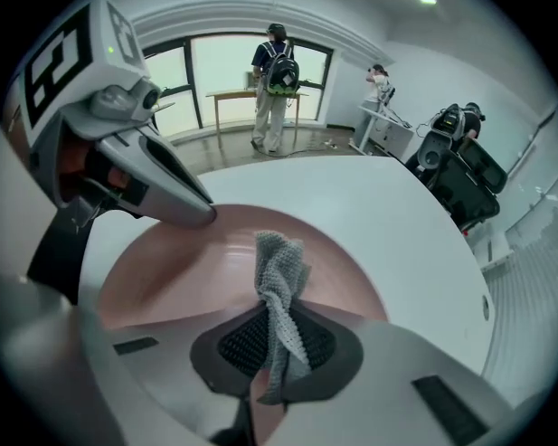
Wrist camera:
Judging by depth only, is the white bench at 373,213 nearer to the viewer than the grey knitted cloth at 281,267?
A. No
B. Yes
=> A.
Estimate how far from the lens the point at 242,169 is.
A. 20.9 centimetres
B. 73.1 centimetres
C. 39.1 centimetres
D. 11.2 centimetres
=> A.
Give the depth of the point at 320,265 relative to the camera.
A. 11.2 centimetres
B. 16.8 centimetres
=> A.
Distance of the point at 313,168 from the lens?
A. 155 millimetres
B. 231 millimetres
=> B.
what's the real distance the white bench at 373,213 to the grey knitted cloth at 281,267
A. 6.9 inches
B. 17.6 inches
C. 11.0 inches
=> A.
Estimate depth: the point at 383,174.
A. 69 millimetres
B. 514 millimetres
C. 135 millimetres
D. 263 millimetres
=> D.
